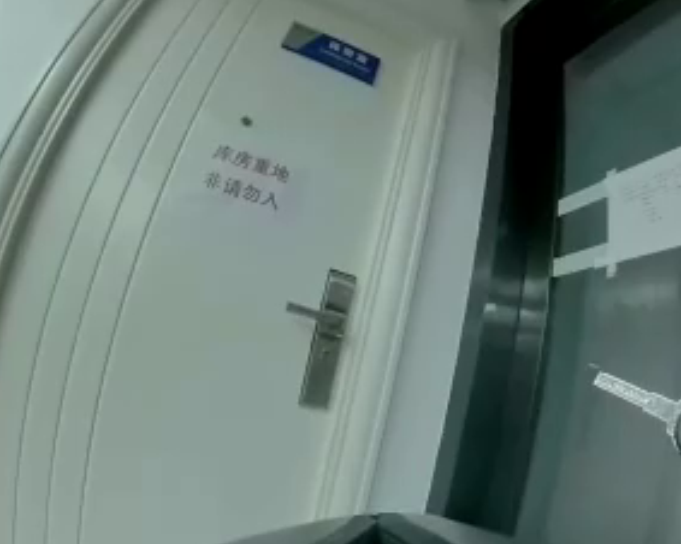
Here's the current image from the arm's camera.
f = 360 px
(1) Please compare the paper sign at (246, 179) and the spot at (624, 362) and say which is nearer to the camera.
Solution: the spot at (624, 362)
